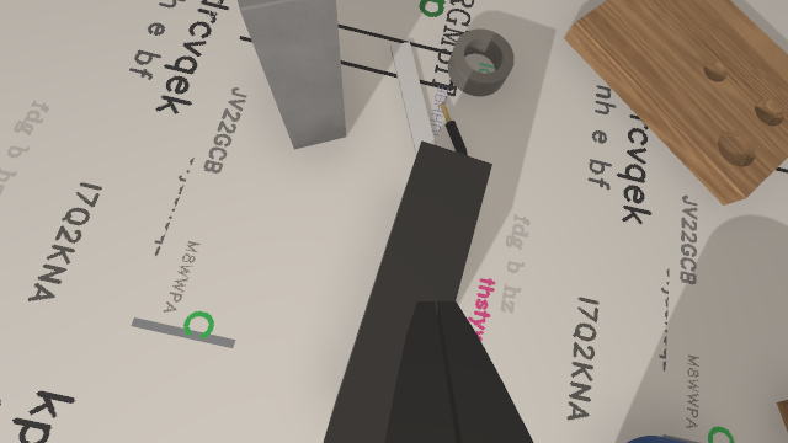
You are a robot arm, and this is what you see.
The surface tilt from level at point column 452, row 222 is 0°.
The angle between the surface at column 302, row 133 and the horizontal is 90°.
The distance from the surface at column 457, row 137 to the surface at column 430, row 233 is 5 in.
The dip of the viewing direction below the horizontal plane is 75°.
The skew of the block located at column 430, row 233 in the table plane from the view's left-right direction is 72°.
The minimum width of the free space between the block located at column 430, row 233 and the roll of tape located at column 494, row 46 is 4 in.
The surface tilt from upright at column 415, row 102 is 90°.
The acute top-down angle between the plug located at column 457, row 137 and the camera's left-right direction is 70°.
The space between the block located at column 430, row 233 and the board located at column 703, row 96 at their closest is 7 in.
